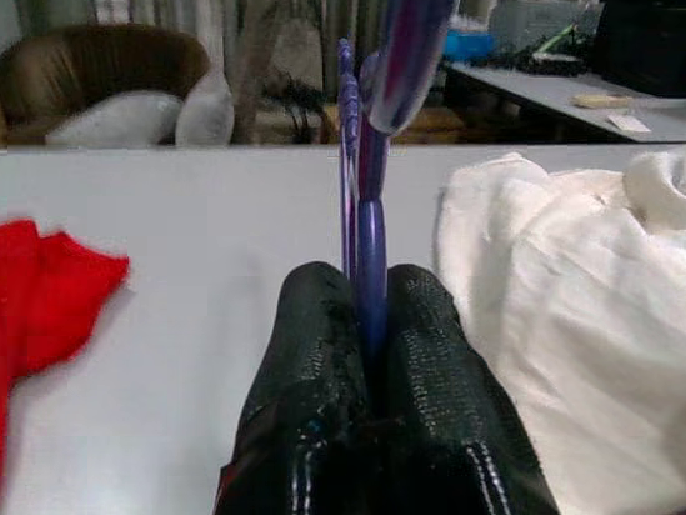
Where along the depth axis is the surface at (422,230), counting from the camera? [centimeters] It's about 50.5 centimeters away.
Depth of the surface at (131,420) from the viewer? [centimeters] Its depth is about 27.6 centimeters.
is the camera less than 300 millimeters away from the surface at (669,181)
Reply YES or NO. NO
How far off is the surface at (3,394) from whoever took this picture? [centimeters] That's 26.7 centimeters.
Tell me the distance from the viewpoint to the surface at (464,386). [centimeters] Estimated at 6.3 centimeters.
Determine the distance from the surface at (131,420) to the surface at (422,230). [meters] The distance is about 0.321 meters.
